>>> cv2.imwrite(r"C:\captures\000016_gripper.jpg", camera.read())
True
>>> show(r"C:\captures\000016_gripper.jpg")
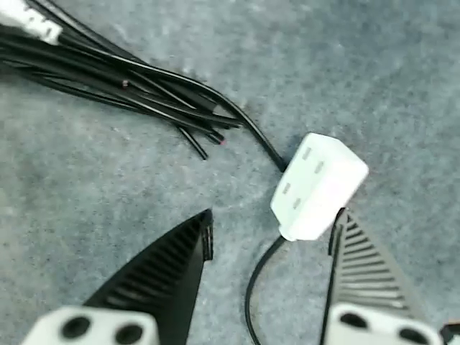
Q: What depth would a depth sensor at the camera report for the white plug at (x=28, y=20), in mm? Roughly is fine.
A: 131 mm, roughly.
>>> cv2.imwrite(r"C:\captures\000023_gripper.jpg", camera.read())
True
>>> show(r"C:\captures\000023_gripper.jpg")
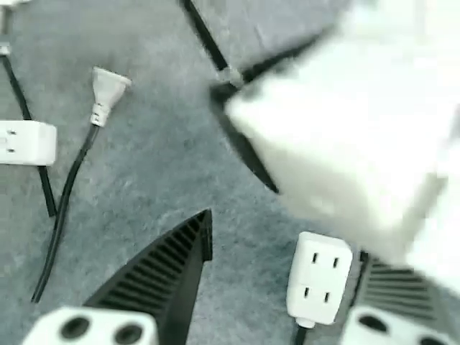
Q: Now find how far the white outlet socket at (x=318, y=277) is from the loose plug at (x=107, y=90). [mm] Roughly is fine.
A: Looks like 180 mm.
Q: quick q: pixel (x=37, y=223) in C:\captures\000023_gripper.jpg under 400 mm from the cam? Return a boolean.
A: True
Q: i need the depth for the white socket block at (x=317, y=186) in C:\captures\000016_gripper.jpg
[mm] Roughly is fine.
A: 141 mm from the camera.
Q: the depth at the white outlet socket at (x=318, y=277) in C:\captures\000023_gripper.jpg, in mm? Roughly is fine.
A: 183 mm or so.
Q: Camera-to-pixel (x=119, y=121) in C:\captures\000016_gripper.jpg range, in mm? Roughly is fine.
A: Its depth is about 173 mm.
